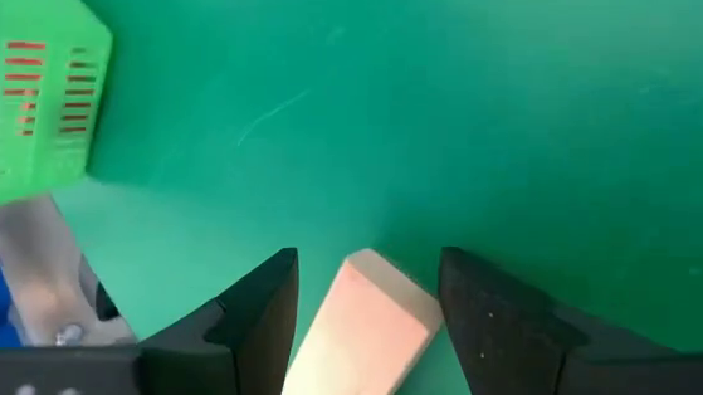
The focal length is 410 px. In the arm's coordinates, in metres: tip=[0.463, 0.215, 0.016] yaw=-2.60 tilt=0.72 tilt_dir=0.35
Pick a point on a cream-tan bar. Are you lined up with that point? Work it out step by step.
Cream-tan bar: pixel (365, 335)
Spot straight below the gripper: (403, 244)
Offset right in the picture ≈ 0.000 m
Offset up in the picture ≈ -0.022 m
Picture right, in the arm's axes = (cos(yaw), sin(yaw)) = (cos(-2.60), sin(-2.60)) = (-0.857, -0.516)
Picture up, in the arm's axes = (-sin(yaw), cos(yaw)) = (0.516, -0.857)
Move = offset right × picture right + offset up × picture up = 0.000 × (-0.857, -0.516) + (-0.022) × (0.516, -0.857) = (-0.011, 0.019) m
New position = tip + move = (0.463, 0.215) + (-0.011, 0.019) = (0.452, 0.234) m
Distance to move = √((-0.011)² + 0.019²) = 0.022 m
Lined up (within 0.02 m)? 0.022 ≥ 0.02, so no
